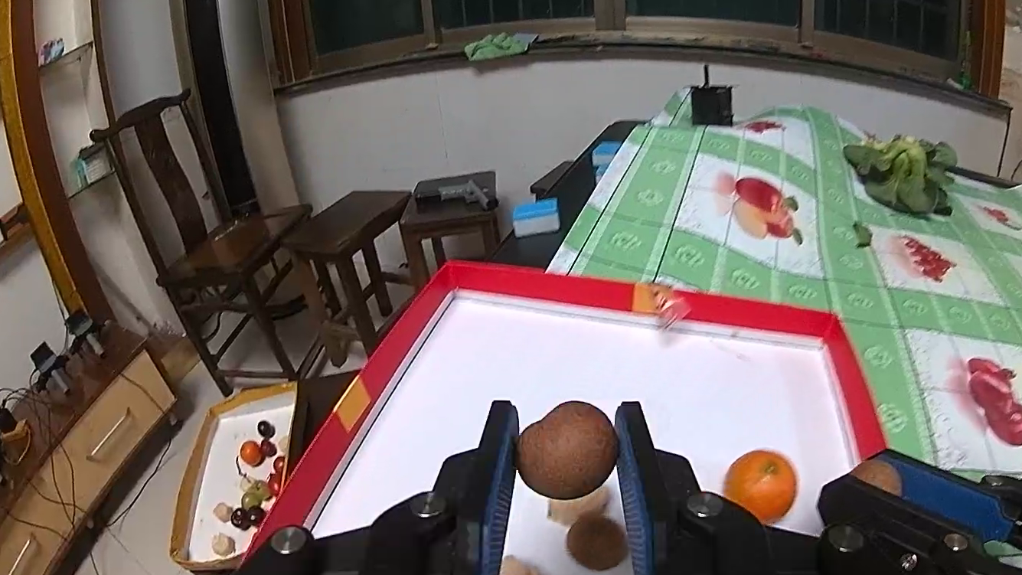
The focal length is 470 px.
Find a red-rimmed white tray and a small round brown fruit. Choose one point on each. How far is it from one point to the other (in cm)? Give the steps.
Red-rimmed white tray: pixel (739, 377), depth ≈ 25.7 cm
Small round brown fruit: pixel (569, 450), depth ≈ 10.1 cm
Gap across the image ≈ 10.0 cm
Depth gap = 25.7 - 10.1 = 15.6 cm
Distance = √(gap across the image² + depth gap²) = √(10.0² + 15.6²) = 18.5 cm
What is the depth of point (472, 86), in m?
1.41
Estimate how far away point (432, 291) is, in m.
0.29
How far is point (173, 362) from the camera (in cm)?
131.7
